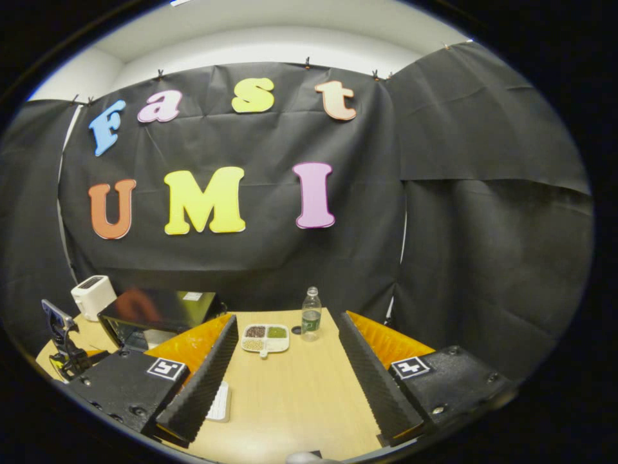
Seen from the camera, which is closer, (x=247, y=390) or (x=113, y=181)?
(x=247, y=390)

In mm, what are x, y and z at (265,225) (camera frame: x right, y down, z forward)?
(-170, -27, 803)

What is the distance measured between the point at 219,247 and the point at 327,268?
46.3 centimetres

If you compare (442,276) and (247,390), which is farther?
(442,276)

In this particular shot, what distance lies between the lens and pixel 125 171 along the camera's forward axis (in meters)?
0.604

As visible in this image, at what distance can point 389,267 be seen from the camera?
939 millimetres

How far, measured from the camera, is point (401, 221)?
910 millimetres

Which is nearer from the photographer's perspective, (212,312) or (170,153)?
(212,312)

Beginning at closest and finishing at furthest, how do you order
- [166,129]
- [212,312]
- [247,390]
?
[247,390], [212,312], [166,129]

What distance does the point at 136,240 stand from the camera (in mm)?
653

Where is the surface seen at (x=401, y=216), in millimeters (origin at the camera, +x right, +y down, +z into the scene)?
(437, -81, 907)

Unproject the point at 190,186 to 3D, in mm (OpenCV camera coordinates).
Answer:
(-472, -213, 723)

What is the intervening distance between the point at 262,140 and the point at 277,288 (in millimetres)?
705

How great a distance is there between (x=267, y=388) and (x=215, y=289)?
21.32 inches

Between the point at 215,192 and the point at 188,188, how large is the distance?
0.118m

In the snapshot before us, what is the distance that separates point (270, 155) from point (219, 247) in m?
0.467

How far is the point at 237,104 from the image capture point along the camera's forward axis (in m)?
0.708

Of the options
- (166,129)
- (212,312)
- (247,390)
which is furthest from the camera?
(166,129)

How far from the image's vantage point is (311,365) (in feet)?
1.520

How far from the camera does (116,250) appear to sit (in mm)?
618

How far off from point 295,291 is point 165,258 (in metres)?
0.583

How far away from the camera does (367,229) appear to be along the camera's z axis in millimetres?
895

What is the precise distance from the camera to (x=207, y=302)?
485mm
